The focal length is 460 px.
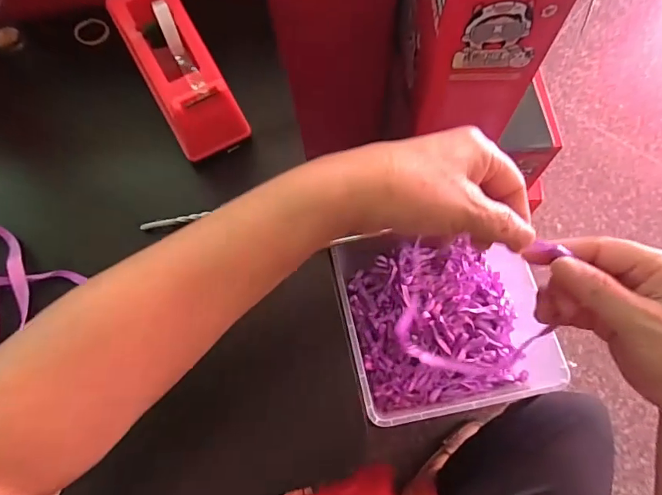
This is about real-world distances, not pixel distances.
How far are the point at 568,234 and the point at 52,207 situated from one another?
1202 mm

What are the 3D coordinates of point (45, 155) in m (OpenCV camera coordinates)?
(-0.364, -0.117, 0.586)

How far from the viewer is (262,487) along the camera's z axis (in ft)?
1.56

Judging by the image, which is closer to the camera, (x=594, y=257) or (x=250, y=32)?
(x=594, y=257)

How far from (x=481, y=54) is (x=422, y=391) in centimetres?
52.1

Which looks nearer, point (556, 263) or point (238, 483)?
point (556, 263)

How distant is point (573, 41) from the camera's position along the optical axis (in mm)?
1547

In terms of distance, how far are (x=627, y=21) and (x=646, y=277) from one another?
1795 mm

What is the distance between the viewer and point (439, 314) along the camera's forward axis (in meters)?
0.73

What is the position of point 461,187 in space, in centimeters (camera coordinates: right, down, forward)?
(6.8, -3.1, 23.9)

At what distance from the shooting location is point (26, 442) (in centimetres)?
19.3

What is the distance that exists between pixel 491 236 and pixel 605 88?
1.53m

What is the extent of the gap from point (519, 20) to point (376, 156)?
0.26m

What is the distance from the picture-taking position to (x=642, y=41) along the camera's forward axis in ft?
5.09

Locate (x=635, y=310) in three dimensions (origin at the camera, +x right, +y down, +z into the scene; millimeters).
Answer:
(167, 34, 252)

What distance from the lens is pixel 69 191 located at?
24.73 inches

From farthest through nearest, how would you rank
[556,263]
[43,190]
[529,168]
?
[529,168] → [43,190] → [556,263]

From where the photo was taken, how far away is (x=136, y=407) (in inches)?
9.37

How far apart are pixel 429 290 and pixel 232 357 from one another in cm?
37.1

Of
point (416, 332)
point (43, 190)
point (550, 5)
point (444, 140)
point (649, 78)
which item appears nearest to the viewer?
point (444, 140)

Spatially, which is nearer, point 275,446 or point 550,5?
point 550,5

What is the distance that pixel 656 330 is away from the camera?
0.804 ft

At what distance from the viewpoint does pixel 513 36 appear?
407 mm
